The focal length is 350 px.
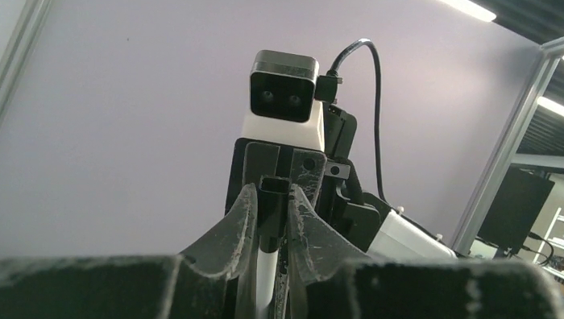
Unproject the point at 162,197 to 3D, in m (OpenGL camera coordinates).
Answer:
(-0.262, -0.084, -0.755)

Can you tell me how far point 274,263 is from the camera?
16.3cm

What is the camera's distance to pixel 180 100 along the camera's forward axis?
744 mm

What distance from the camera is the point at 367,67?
774 mm

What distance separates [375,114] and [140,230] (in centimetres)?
57.7

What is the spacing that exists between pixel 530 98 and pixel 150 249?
92.2cm

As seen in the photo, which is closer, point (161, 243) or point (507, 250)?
point (161, 243)

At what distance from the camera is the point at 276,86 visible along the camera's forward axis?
0.731 ft

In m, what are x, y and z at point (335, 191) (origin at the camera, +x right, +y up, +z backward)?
(0.049, -0.029, -0.316)

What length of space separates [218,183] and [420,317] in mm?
748

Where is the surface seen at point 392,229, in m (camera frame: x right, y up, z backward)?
(0.119, -0.075, -0.375)

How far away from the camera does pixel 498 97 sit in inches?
31.46

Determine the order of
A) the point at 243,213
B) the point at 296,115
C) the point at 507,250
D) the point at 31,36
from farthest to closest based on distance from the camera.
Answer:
the point at 507,250 → the point at 31,36 → the point at 296,115 → the point at 243,213

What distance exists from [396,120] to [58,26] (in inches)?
29.88

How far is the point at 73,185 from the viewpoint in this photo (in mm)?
740

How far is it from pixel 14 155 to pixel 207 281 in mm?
884

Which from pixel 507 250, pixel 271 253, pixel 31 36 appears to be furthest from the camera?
pixel 507 250

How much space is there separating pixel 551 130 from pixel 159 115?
4.948 meters

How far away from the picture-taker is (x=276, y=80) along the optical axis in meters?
0.219

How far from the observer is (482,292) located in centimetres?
3.2

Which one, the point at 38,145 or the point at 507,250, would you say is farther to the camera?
the point at 507,250

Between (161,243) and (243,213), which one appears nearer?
(243,213)

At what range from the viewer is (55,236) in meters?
0.744
